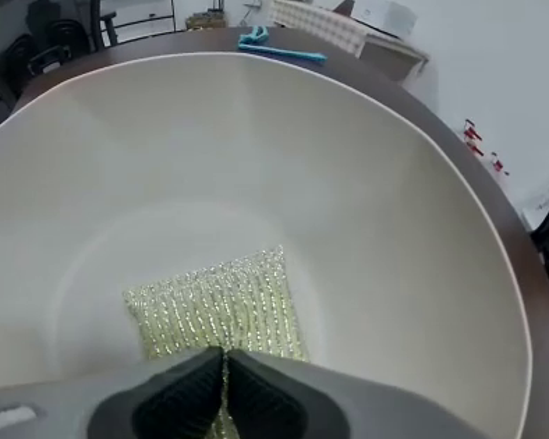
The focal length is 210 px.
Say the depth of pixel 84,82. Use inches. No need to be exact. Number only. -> 3
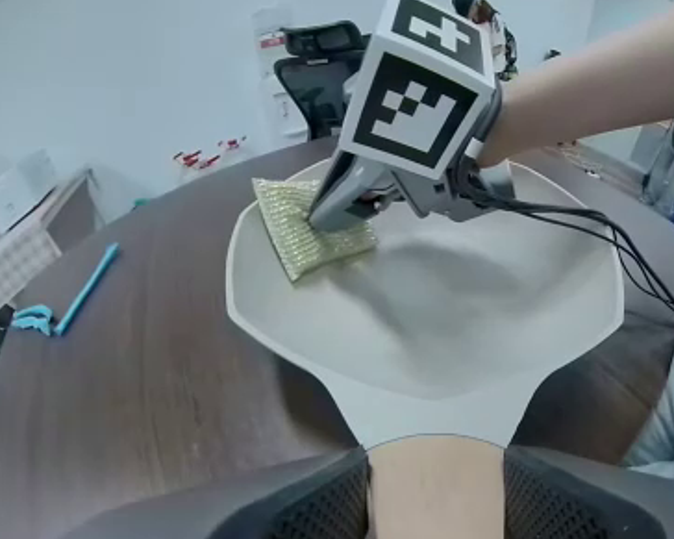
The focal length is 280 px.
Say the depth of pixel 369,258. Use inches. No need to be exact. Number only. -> 12
